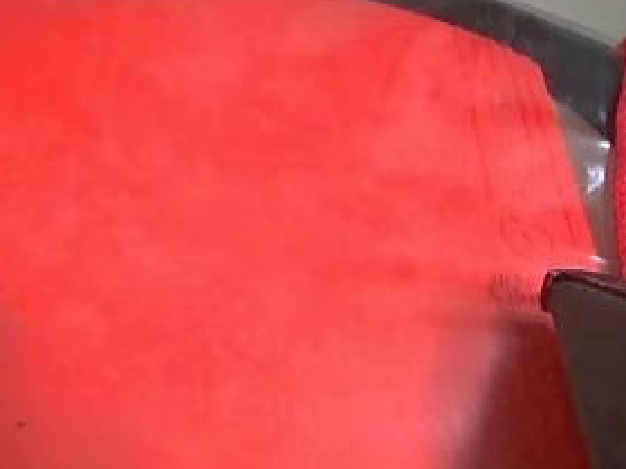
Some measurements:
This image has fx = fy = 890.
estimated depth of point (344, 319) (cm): 11
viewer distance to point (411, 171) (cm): 13
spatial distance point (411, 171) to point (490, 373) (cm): 3
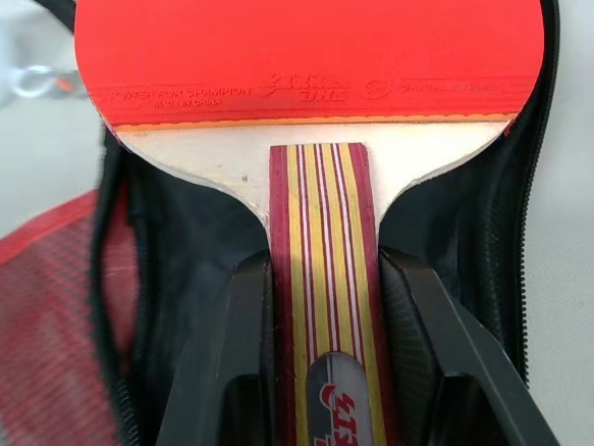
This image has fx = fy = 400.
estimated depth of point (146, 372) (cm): 14
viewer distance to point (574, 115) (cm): 15
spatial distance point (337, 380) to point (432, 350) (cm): 2
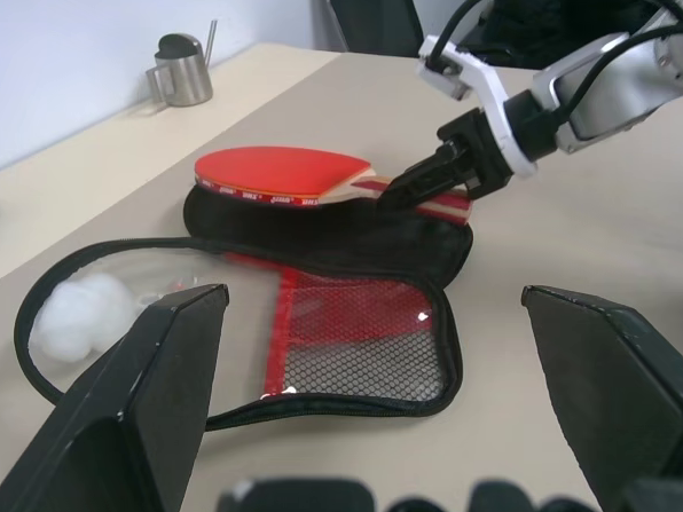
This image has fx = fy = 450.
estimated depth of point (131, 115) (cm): 65
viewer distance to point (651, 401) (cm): 6
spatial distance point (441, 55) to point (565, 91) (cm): 8
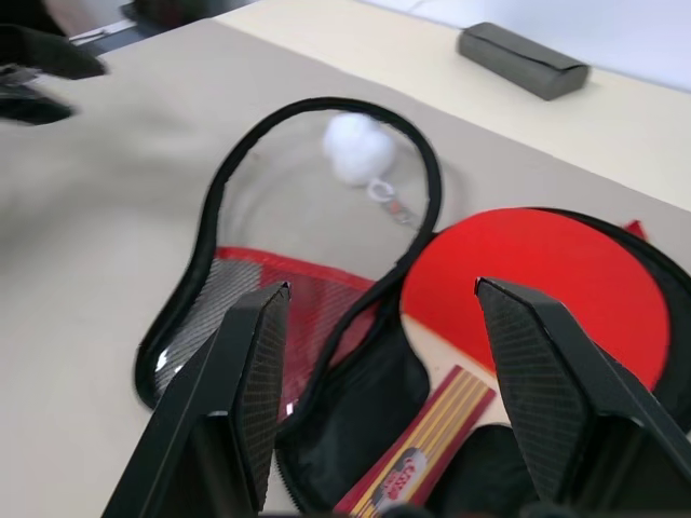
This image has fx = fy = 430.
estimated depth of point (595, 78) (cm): 49
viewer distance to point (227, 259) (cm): 30
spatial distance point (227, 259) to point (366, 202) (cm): 12
